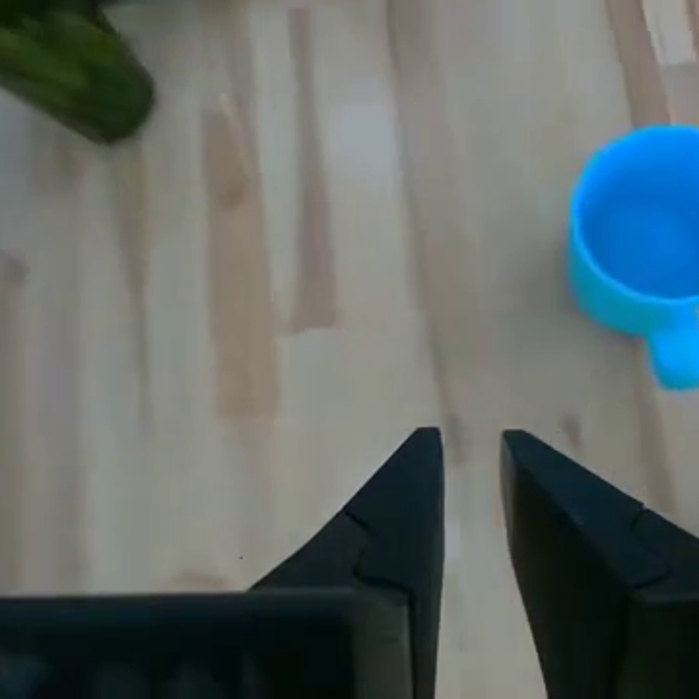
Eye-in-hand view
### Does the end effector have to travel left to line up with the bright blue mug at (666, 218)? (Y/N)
N.

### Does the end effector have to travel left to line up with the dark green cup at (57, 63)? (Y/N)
Y.

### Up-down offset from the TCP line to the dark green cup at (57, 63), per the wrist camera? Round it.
In the end effector frame, the vertical misalignment between the approach axis and the dark green cup at (57, 63) is 8 centimeters up.

